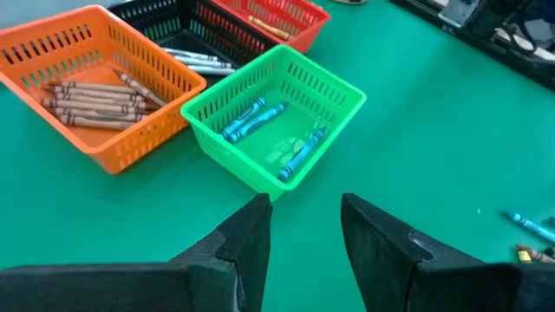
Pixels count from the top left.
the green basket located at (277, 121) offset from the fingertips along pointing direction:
8.5 inches.
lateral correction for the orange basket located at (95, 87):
Left.
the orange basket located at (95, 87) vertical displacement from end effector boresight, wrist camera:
1.1 inches up.
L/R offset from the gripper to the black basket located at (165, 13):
5.9 inches to the left.
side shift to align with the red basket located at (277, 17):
0.6 inches to the left.
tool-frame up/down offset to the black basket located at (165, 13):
4.2 inches up.
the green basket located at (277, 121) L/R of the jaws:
Left.
